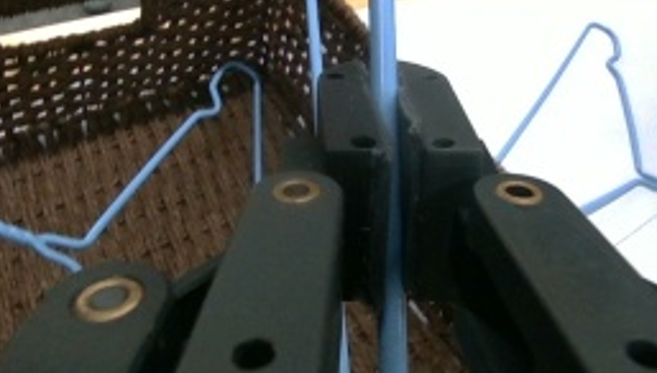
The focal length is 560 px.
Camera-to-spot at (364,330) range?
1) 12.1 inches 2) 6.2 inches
1
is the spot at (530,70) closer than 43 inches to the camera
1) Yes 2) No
1
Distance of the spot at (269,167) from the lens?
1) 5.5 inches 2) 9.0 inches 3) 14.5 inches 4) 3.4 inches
3
